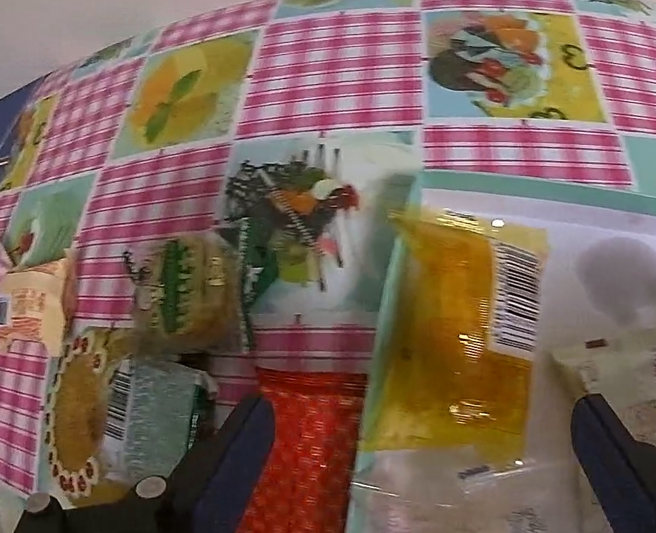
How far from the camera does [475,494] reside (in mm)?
138

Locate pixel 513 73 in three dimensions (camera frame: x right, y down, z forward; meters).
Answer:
(0.119, -0.133, 0.252)

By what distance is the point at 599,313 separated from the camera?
177mm

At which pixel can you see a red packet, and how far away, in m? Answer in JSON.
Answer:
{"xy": [295, 498], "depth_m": 0.170}

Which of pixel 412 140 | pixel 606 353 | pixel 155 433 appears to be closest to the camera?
pixel 606 353

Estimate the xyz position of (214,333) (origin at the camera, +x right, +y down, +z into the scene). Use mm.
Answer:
(-50, 28, 183)

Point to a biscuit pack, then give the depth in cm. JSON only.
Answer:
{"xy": [190, 293], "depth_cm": 18.5}

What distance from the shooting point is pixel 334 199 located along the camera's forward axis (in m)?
0.243

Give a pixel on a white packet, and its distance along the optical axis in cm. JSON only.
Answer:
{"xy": [648, 392], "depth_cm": 13.8}

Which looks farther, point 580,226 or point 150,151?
point 150,151

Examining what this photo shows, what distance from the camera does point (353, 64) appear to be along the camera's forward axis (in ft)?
0.931

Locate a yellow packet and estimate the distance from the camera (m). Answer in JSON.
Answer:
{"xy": [465, 335], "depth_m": 0.145}

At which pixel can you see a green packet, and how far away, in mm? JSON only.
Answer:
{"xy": [154, 420], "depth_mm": 181}

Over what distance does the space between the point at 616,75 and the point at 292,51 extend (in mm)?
241

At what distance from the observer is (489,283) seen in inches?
5.85

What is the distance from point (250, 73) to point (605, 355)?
0.299 meters

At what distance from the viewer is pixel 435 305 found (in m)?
0.158

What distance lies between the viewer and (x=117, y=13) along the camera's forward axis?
14.65 inches

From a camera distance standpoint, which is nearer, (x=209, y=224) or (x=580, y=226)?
(x=580, y=226)

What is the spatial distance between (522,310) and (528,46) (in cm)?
21.9

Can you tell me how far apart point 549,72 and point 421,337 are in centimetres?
21.3

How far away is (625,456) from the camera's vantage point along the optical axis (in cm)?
6.7
